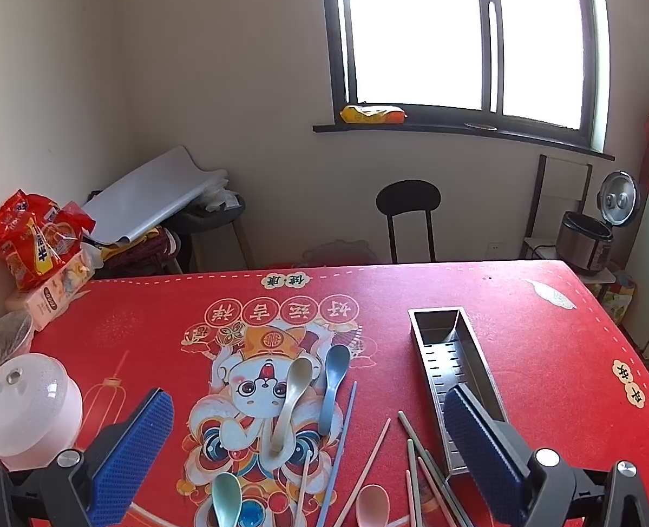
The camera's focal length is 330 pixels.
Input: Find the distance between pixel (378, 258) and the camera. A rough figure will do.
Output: about 151 cm
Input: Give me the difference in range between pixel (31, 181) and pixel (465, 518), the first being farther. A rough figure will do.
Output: about 39 cm
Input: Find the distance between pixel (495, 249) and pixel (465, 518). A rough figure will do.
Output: about 147 cm
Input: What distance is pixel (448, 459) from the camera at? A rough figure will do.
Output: about 31 cm
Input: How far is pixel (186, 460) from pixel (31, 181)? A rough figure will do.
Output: about 88 cm
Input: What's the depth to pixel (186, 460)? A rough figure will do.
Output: about 35 cm
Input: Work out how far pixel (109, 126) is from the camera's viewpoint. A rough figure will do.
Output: about 102 cm
